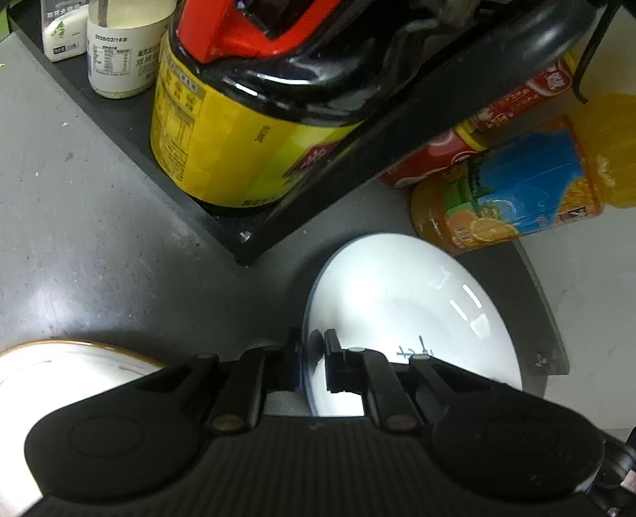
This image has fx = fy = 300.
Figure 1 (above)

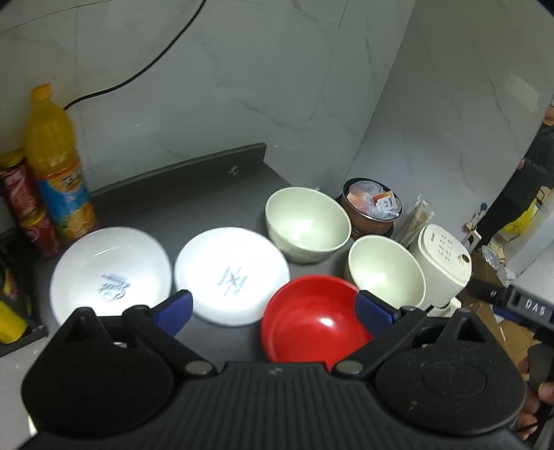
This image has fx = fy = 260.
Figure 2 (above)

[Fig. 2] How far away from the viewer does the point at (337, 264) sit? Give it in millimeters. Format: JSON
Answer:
{"result_mm": 460}
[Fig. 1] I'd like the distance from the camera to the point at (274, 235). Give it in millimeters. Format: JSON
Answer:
{"result_mm": 126}
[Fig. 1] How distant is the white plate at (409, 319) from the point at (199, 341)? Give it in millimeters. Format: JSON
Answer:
{"result_mm": 150}
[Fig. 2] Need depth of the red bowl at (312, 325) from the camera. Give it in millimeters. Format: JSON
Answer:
{"result_mm": 346}
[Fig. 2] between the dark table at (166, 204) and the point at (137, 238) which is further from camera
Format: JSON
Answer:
{"result": "dark table at (166, 204)"}
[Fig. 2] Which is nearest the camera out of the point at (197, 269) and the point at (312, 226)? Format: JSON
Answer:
{"result": "point at (197, 269)"}
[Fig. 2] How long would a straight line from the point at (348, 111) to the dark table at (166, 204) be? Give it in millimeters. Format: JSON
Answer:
{"result_mm": 646}
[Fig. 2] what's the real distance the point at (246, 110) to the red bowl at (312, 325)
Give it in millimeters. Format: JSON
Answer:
{"result_mm": 444}
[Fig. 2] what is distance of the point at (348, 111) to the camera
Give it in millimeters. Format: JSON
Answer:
{"result_mm": 768}
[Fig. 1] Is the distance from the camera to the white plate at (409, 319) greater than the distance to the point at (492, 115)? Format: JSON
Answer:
{"result": true}
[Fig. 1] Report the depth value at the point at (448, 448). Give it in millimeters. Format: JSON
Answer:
{"result_mm": 49}
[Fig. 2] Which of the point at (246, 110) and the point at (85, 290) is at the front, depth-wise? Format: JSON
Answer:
{"result": "point at (85, 290)"}
